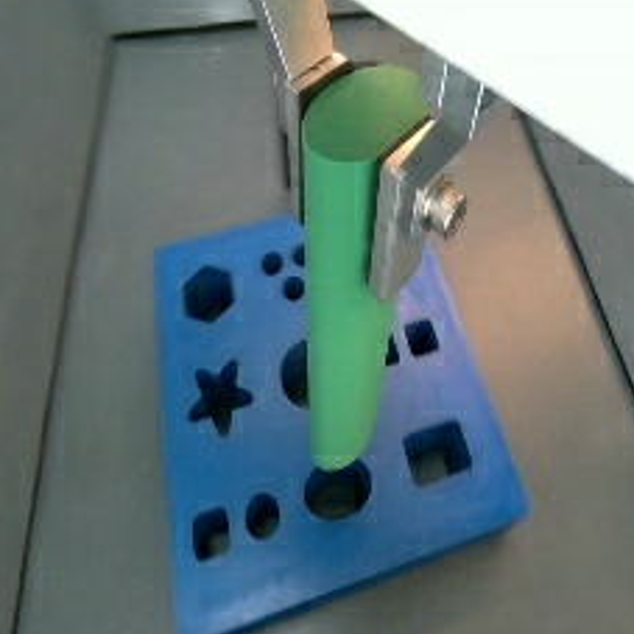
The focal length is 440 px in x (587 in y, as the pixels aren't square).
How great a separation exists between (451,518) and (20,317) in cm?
35.9

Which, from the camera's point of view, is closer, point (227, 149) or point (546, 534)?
point (546, 534)

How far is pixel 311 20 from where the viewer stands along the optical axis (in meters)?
0.12

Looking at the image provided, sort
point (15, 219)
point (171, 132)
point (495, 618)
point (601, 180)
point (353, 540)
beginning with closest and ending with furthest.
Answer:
1. point (353, 540)
2. point (495, 618)
3. point (15, 219)
4. point (601, 180)
5. point (171, 132)

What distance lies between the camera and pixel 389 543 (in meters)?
0.27

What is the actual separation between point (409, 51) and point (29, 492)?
549mm

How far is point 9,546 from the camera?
1.011ft

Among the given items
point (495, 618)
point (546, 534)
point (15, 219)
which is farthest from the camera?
point (15, 219)

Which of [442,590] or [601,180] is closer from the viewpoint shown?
[442,590]

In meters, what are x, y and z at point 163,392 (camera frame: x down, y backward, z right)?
(0.041, -0.316, -0.111)

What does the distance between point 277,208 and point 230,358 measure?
17.0 centimetres

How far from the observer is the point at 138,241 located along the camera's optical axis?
43.8 centimetres

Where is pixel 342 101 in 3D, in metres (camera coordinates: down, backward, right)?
(-0.048, -0.130, 0.008)

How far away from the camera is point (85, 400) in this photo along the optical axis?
0.37 m

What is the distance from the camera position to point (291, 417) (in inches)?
12.14

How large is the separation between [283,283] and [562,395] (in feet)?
0.81

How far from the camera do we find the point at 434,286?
0.35 metres

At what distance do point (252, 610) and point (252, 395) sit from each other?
0.350 ft

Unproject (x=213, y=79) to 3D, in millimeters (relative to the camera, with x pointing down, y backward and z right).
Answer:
(-220, -542, -127)

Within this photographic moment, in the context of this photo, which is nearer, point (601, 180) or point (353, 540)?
point (353, 540)

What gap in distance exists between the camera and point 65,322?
398mm

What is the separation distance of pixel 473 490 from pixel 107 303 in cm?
33.6

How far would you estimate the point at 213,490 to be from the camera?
0.29 m
